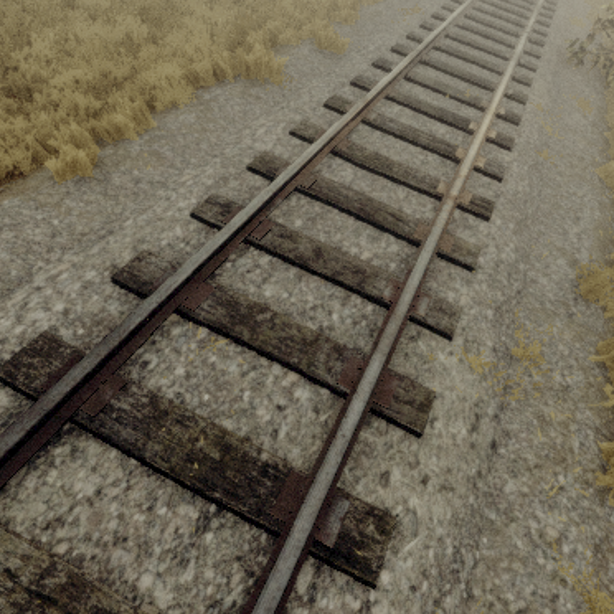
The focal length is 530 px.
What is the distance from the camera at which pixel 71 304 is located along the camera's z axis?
12.6ft

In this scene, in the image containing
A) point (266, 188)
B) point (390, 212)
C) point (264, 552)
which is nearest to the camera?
point (264, 552)

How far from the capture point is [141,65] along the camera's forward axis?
686 cm

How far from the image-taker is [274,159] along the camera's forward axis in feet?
18.0

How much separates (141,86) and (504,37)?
8.40 m

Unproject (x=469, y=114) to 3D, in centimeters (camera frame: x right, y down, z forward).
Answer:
(246, -292, 756)

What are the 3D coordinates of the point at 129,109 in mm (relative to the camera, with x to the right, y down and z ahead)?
(-1936, -2188, 5749)

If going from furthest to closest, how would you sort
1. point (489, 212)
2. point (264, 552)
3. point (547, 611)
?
point (489, 212) > point (547, 611) > point (264, 552)

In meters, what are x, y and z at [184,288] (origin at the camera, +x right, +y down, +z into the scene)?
(-0.90, -0.16, 4.01)

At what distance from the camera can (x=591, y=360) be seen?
4753 mm

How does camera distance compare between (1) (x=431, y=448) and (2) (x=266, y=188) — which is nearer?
(1) (x=431, y=448)

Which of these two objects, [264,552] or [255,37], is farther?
[255,37]

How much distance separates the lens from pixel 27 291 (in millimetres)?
3921

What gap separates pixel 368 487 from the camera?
3.36m

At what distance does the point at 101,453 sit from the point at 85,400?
33 centimetres

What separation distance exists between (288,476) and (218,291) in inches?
59.6

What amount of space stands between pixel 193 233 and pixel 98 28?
189 inches

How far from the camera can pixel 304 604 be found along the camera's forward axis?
2880 millimetres

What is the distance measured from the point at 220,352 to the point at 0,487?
1427 mm

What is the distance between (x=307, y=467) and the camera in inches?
132

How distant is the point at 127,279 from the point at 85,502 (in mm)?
1587

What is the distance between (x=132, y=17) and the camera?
24.5ft

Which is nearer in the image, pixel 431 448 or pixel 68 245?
pixel 431 448
